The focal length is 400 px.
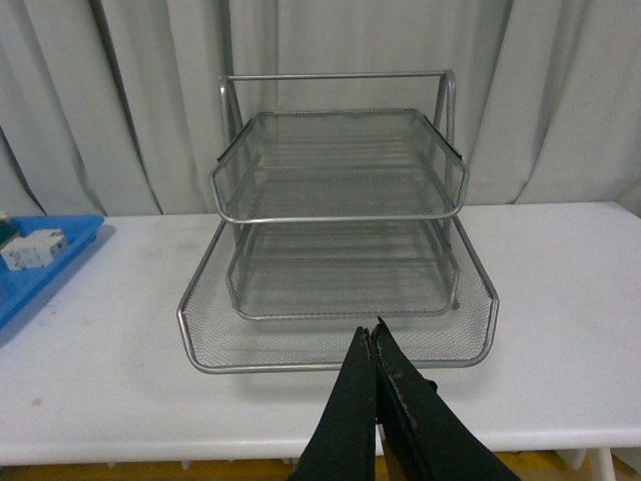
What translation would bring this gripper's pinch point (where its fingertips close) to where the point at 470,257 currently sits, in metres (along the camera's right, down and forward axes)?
(0.129, -0.012, 0.265)

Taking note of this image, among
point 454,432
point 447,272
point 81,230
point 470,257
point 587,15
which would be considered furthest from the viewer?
point 81,230

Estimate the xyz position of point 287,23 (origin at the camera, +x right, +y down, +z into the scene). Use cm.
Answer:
(-4.9, -33.1, 59.2)

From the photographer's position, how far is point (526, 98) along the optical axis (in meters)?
0.642

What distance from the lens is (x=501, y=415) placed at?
1.256ft

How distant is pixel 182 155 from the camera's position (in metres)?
0.696

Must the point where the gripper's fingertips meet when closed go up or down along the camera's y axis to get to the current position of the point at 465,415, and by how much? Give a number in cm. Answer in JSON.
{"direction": "down", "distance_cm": 14.3}

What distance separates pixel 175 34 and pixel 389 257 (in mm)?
454

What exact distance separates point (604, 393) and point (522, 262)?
0.246 meters

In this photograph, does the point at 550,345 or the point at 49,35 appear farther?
the point at 49,35

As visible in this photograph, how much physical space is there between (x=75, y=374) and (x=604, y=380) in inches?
22.62

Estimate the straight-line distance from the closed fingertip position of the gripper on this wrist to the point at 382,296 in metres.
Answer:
0.451

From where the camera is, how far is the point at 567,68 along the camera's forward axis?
0.614 metres

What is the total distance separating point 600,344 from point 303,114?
541 mm

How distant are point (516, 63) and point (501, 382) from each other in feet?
1.565

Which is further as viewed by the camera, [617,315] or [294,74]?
[294,74]

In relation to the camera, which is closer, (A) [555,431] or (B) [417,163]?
(A) [555,431]

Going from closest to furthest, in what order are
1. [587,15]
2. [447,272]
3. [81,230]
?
1. [447,272]
2. [587,15]
3. [81,230]

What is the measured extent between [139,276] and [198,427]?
0.300 meters

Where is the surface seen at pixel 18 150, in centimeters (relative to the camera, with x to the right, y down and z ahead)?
(-53.1, -16.6, 69.3)

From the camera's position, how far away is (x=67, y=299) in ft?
1.841

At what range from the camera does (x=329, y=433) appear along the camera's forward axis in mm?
65

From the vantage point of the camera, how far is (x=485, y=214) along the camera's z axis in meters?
0.749

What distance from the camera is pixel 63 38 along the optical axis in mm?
582

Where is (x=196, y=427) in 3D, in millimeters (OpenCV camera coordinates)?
(-120, 176, 383)

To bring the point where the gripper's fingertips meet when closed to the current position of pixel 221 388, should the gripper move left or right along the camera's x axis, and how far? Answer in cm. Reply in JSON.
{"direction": "left", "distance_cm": 11.3}

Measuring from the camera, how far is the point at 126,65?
1.967 feet
